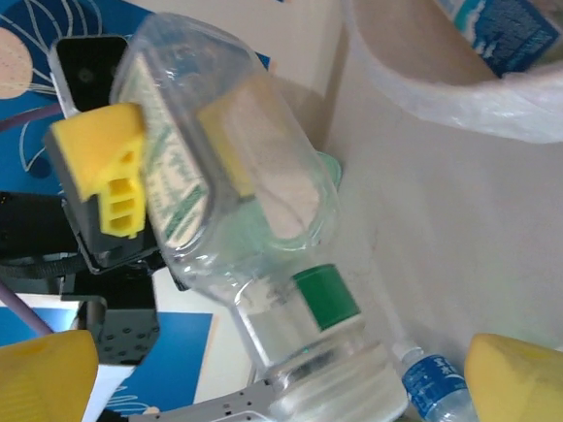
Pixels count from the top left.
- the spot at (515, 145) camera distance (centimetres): 43.9
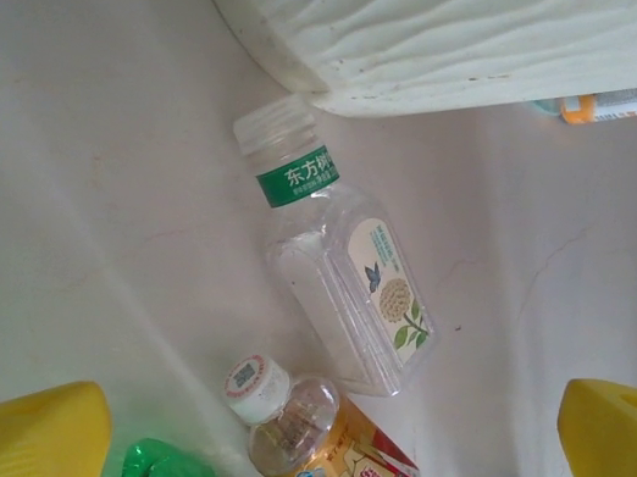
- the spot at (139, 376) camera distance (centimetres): 23.4
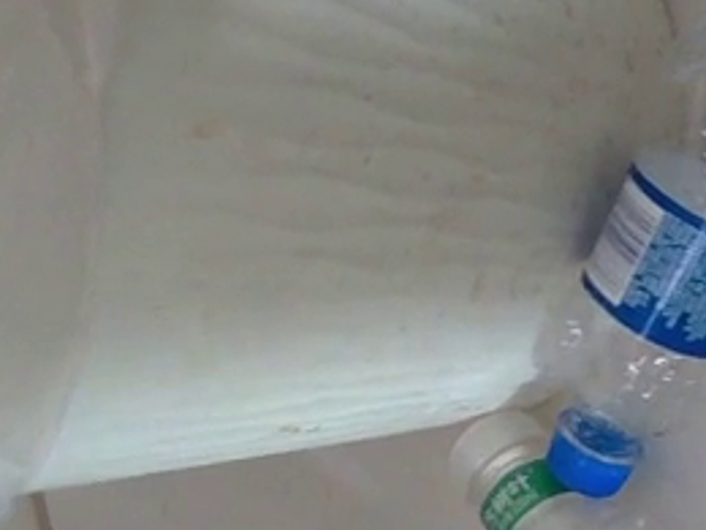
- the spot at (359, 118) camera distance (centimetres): 27.9
